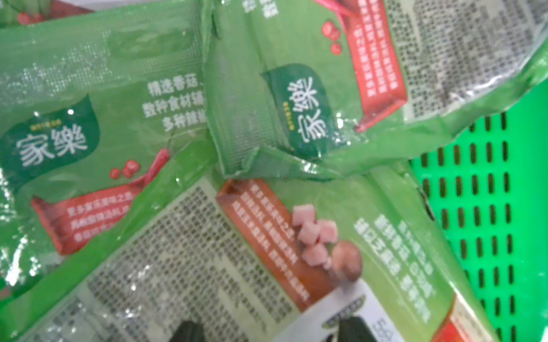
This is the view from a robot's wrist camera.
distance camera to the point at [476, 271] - 14.3 centimetres
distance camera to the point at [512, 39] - 10.4 centimetres
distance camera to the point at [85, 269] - 10.9 centimetres
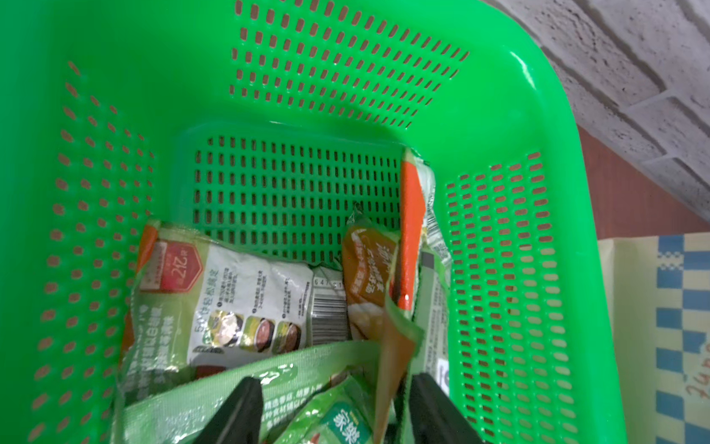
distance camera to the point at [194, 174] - 16.4 centimetres
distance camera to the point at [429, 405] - 7.9 centimetres
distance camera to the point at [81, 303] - 9.9 centimetres
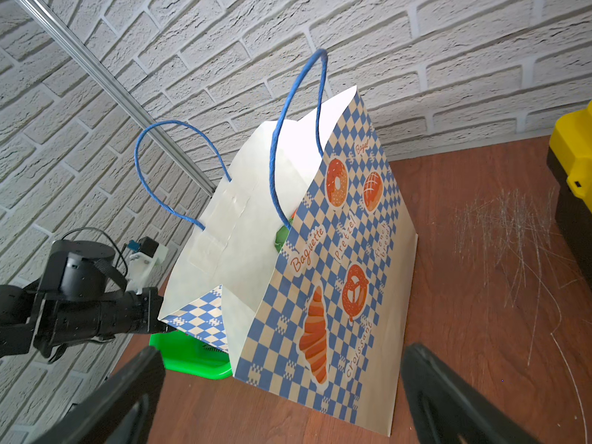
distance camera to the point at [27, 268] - 58.0 centimetres
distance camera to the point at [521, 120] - 46.6 centimetres
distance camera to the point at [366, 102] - 53.4 centimetres
